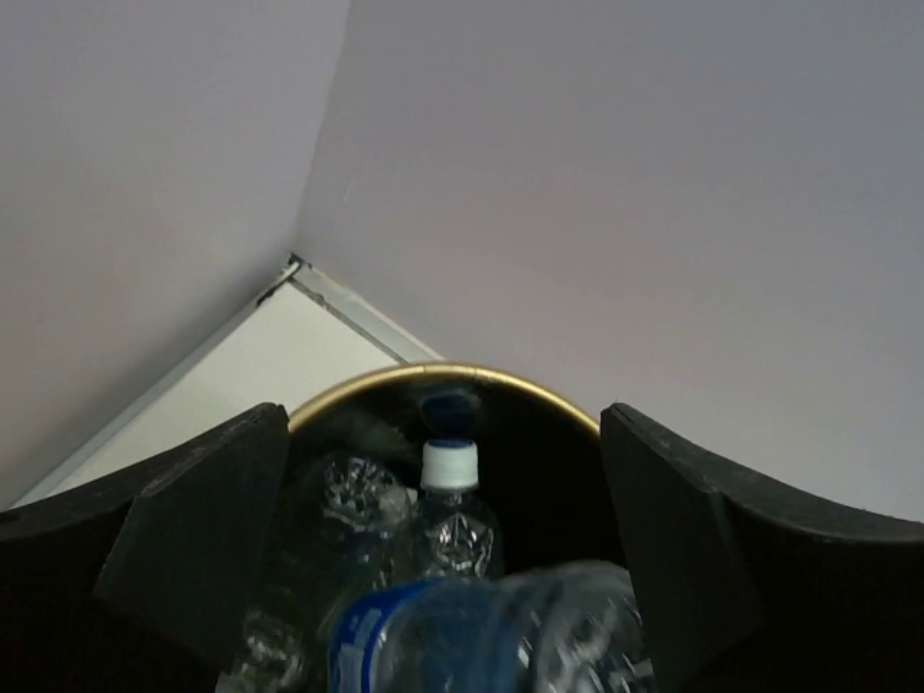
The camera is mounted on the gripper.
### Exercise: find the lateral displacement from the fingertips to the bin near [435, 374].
left 0.8 cm

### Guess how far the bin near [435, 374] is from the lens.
26.8 cm

